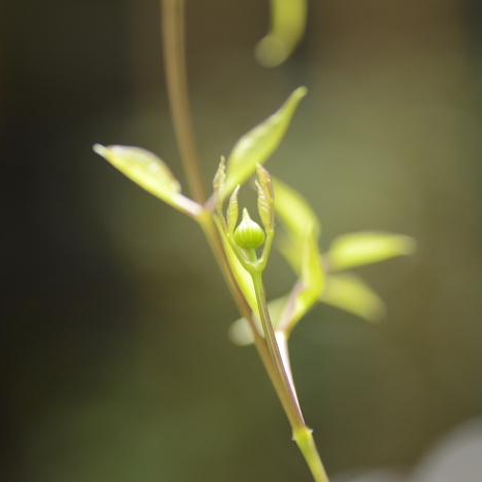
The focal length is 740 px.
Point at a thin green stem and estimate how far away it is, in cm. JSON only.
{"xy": [273, 347], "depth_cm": 12.1}
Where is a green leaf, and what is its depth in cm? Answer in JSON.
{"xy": [259, 143], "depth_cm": 15.0}
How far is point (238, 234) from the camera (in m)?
0.123
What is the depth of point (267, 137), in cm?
15.0
